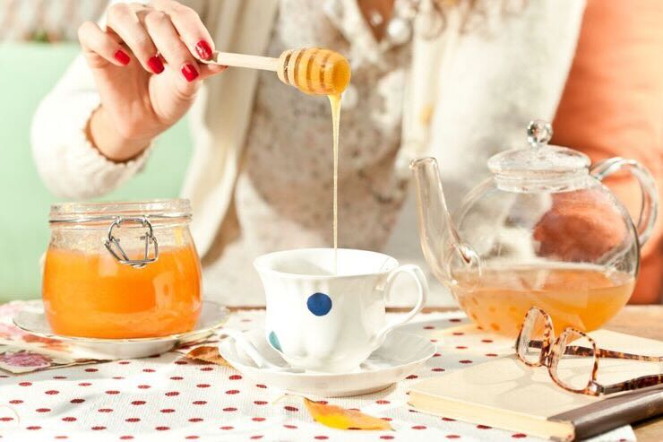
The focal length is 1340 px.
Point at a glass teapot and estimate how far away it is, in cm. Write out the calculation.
Pixel: (536, 237)
Edge pixels: (419, 233), (647, 237)
Size in the image = sqrt((647 - 419)^2 + (237 - 233)^2) = 228 px
True size: about 17.7 cm
Depth = focal length * true size / size in the image = 1340 * 17.7 / 228 = 104.0 cm
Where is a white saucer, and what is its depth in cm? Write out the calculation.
Pixel: (124, 345)
Edge pixels: (19, 327), (227, 318)
Size in the image = sqrt((227 - 19)^2 + (327 - 318)^2) = 208 px
True size: about 15.7 cm
Depth = focal length * true size / size in the image = 1340 * 15.7 / 208 = 101.1 cm
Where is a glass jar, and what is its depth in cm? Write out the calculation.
Pixel: (121, 269)
Edge pixels: (44, 273), (200, 267)
Size in the image = sqrt((200 - 44)^2 + (273 - 267)^2) = 156 px
True size: about 11.6 cm
Depth = focal length * true size / size in the image = 1340 * 11.6 / 156 = 99.6 cm
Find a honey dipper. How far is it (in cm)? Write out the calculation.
Pixel: (297, 67)
Edge pixels: (200, 60), (348, 74)
Size in the image = sqrt((348 - 200)^2 + (74 - 60)^2) = 149 px
True size: about 10.7 cm
Depth = focal length * true size / size in the image = 1340 * 10.7 / 149 = 96.2 cm
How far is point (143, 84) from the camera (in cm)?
137.5
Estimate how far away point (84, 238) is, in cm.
100.7
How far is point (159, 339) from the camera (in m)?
0.996
